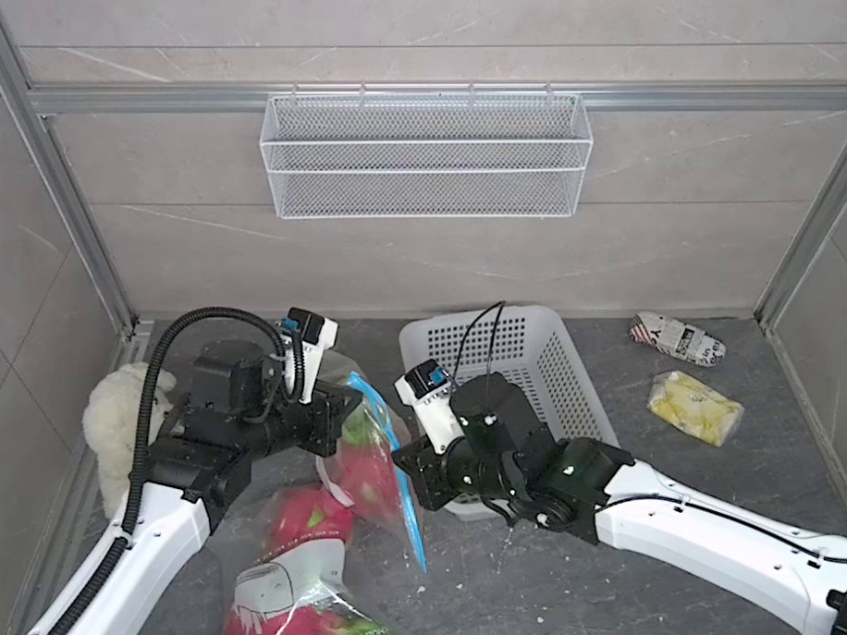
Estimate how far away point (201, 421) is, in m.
0.599
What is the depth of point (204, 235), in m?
1.130
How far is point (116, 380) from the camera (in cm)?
86.9
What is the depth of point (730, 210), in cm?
110.1
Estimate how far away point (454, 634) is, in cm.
86.9
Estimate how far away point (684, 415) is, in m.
1.060
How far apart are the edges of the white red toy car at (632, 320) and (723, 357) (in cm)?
15.9
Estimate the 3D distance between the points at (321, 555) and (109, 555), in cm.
35.6
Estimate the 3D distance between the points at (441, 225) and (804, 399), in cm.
70.3
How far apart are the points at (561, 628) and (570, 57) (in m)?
0.759
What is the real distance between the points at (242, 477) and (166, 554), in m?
0.103
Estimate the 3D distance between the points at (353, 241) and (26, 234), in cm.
48.9
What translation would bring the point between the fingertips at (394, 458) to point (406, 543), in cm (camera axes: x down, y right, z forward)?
10.2, 1.4, 0.6
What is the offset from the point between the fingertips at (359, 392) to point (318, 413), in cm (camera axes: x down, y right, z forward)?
1.9, -3.4, -9.9
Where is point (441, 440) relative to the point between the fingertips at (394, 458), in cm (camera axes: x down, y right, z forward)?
-3.2, 5.1, -9.8
